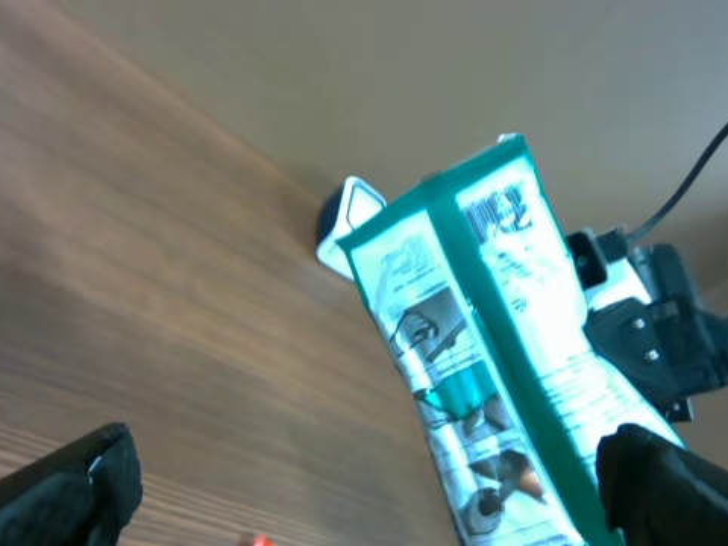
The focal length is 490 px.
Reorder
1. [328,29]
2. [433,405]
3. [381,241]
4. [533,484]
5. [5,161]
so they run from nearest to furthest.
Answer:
1. [533,484]
2. [433,405]
3. [381,241]
4. [5,161]
5. [328,29]

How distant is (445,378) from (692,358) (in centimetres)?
15.5

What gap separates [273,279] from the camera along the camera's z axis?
0.604 m

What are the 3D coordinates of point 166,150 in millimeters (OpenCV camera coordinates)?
(-239, -148, 601)

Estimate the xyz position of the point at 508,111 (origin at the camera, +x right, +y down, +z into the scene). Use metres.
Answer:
(0.216, -0.241, 0.727)

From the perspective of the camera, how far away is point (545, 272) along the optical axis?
0.923ft

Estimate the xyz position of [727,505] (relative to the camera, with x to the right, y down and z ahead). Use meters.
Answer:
(0.048, 0.031, 0.063)

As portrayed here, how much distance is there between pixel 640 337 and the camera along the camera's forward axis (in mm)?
296

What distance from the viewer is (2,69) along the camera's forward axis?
1.612 feet

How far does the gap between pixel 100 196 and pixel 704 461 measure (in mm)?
527

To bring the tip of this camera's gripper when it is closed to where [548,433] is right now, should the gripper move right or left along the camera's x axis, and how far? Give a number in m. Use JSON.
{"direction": "right", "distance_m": 0.096}

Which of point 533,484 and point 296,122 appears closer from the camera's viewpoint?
point 533,484

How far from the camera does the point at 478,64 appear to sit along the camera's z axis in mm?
676

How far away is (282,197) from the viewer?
2.398 feet

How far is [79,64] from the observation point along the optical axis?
0.577 m

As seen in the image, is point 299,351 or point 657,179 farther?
point 657,179

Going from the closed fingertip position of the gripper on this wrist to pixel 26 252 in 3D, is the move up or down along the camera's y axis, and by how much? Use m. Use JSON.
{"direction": "up", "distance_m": 0.050}

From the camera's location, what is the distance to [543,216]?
0.948ft

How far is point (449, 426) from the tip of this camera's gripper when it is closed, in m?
0.198

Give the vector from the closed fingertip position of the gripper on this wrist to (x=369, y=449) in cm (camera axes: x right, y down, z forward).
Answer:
(0.5, 16.3, 45.4)

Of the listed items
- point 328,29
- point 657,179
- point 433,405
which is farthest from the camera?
point 657,179

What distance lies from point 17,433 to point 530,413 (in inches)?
12.66

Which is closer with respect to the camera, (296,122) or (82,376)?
(82,376)

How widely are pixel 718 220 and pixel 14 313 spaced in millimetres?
1064

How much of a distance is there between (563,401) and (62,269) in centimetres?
39.5

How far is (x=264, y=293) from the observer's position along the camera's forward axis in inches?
22.67

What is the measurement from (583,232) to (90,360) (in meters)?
0.385
